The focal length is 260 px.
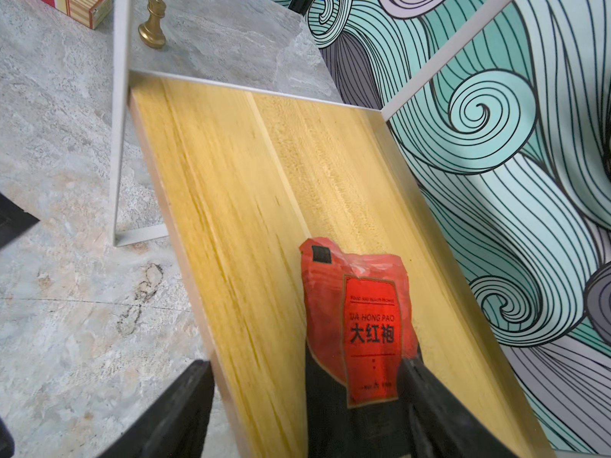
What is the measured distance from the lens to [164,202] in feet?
0.307

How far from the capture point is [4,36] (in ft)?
0.721

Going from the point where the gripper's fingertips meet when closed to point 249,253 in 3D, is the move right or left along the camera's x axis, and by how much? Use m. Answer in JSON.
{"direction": "left", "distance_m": 0.022}

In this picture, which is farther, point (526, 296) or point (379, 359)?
point (526, 296)

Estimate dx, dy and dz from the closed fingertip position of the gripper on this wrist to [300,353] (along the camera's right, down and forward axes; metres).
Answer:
(-0.001, -0.005, 0.004)

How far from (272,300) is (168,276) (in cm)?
17.0

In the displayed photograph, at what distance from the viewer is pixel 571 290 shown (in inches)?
14.68

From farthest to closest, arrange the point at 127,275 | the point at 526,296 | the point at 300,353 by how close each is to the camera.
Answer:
the point at 526,296, the point at 127,275, the point at 300,353

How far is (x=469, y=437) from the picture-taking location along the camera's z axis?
6.4 centimetres

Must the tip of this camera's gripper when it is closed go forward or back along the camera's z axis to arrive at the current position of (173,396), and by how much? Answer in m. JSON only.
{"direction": "back", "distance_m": 0.020}

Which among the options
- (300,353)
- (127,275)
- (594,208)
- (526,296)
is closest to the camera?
(300,353)

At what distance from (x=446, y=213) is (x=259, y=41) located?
431 millimetres

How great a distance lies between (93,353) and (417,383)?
0.218 meters

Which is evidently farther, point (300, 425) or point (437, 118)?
point (437, 118)

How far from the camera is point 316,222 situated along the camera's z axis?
0.132 metres

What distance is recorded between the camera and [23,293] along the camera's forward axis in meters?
0.174

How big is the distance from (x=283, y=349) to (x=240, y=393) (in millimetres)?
20

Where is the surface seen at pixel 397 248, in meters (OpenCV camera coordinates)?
(0.058, 0.011, 0.164)

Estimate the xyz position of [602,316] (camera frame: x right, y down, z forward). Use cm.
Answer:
(40.4, 11.2, 35.7)

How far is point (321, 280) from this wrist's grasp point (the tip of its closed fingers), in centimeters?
3.4

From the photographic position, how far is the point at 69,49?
247mm

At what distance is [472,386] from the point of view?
6.27 inches

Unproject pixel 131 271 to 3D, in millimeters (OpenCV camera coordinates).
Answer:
(-147, 33, 215)

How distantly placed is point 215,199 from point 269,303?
0.045m

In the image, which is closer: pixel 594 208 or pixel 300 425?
pixel 300 425

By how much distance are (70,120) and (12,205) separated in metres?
0.086

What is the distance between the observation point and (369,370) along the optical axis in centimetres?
10.0
